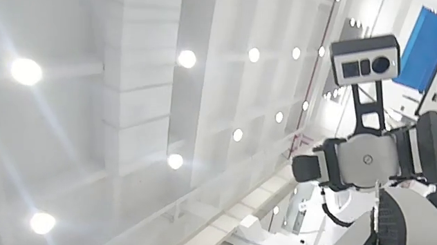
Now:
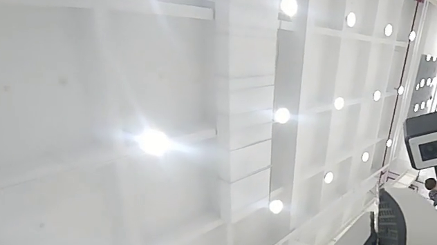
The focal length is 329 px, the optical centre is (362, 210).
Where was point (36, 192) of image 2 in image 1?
out of view
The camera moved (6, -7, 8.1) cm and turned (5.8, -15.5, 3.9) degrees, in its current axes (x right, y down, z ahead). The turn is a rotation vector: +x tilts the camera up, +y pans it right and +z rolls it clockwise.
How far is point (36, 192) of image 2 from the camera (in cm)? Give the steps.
Same point in image 1: out of view, so can't triangulate
Depth by eye: about 239.7 cm
